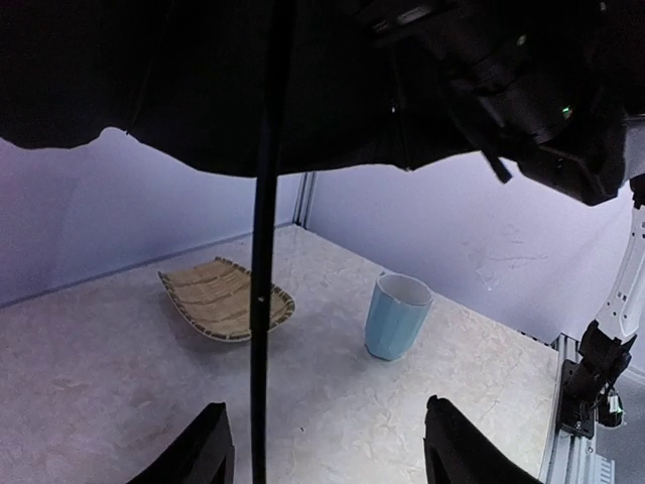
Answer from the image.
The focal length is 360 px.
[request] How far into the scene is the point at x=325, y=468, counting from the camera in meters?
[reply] 0.318 metres.
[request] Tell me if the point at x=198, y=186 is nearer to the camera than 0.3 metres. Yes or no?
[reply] No.
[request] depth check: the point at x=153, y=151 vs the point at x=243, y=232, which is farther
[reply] The point at x=243, y=232.
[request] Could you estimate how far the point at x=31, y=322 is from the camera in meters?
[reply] 0.386 metres.
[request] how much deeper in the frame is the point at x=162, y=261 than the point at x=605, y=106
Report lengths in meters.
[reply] 0.478 metres.
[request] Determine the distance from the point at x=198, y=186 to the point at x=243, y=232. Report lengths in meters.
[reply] 0.198 metres.
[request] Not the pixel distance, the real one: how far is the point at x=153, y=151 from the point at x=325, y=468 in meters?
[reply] 0.552 metres.
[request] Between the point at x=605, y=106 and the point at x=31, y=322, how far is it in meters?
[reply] 0.659 metres.
